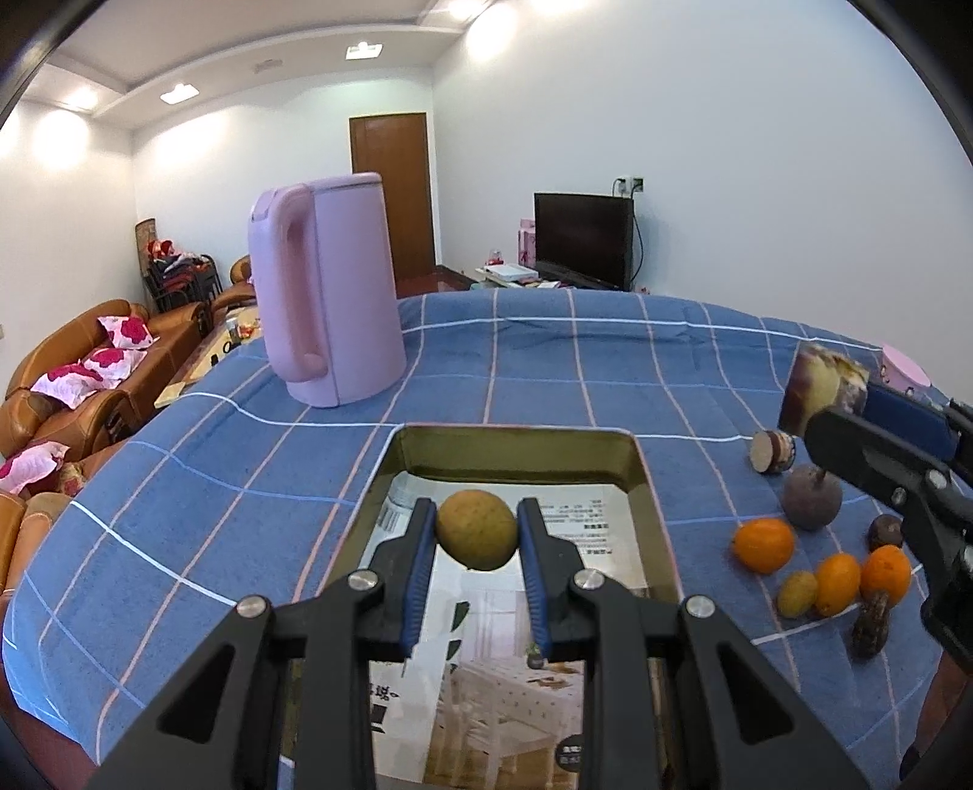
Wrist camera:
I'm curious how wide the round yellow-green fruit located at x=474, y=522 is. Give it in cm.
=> about 2.6 centimetres
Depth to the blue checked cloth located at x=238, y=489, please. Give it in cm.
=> about 23.8 centimetres
